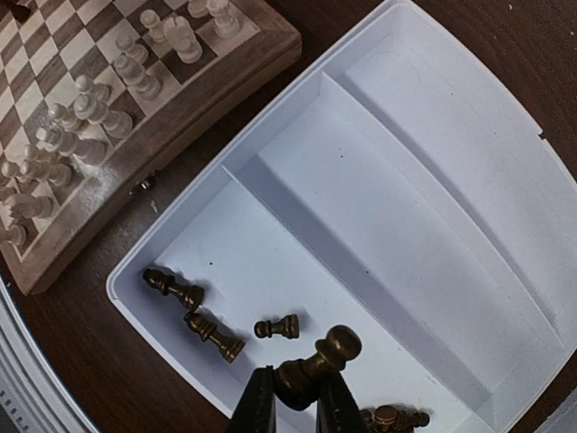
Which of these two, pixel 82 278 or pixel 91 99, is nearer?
pixel 91 99

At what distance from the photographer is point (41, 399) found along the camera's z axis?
208 millimetres

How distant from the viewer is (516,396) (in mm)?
165

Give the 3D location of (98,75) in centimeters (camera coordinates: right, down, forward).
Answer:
(-14.0, -10.3, 18.9)

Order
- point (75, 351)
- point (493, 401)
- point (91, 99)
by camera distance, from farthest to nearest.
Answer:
point (75, 351), point (493, 401), point (91, 99)

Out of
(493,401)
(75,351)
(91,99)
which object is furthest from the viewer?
(75,351)

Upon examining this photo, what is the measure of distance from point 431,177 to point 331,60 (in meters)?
0.09

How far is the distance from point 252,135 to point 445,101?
14.0 cm

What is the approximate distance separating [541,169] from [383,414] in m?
0.21

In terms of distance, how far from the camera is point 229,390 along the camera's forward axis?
0.18 m

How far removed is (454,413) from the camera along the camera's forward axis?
0.19 metres

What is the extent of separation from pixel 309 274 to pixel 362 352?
0.213 ft

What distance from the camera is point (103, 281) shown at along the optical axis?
0.21 meters

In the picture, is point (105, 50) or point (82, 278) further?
point (82, 278)

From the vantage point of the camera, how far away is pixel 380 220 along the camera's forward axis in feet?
0.65

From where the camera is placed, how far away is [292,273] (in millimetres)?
199

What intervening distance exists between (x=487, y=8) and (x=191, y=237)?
1.032 feet

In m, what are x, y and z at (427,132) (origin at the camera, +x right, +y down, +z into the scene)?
(0.095, -0.058, 0.198)

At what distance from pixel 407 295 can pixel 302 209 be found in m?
0.09

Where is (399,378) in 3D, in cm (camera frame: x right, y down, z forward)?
(7.7, 11.3, 19.3)

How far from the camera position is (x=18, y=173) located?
18.3cm

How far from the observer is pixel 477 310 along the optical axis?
191 millimetres

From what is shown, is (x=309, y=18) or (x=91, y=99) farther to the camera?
(x=309, y=18)
